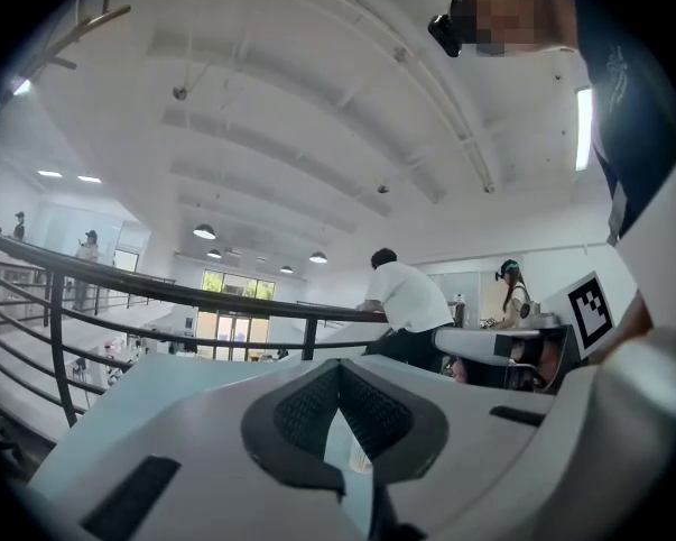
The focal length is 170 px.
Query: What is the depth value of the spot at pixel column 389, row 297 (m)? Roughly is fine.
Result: 1.2 m.
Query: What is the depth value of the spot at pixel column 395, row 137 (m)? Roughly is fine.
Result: 2.3 m.
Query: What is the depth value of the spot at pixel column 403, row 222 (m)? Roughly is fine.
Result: 4.1 m.
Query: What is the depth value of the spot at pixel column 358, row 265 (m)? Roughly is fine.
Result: 5.0 m.
